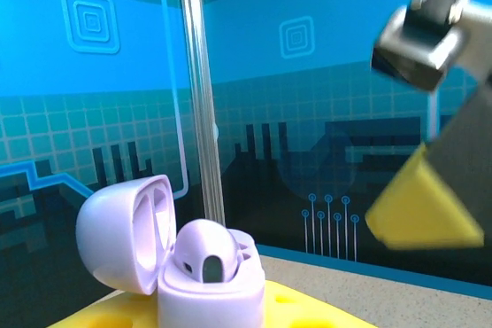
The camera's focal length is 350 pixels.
If the camera swivels sideways, in which direction, left or right, is the lid lost before it is ever centred?
A: right
B: left
A

From the camera's view, which side of the earbud at (205,254) faces away from the lid, right or left, so a sideways reach there won't hit the lid?
A: left
B: right
B

